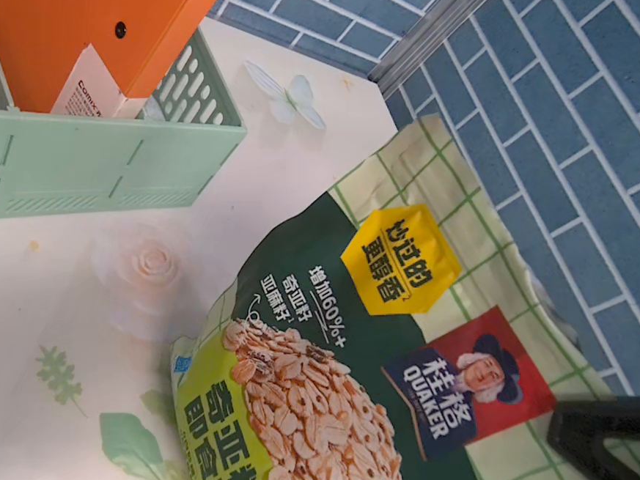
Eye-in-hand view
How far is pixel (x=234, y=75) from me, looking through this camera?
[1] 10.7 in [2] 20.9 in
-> 2
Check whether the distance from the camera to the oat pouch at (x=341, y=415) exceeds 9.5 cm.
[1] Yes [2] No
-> 1
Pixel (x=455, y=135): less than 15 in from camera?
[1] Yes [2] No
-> 2
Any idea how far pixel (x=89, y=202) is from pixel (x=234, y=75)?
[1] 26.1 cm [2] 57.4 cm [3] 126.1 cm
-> 1
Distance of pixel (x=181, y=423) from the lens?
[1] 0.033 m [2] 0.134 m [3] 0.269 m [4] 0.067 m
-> 3
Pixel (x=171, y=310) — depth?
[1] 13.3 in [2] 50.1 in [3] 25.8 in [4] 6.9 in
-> 1
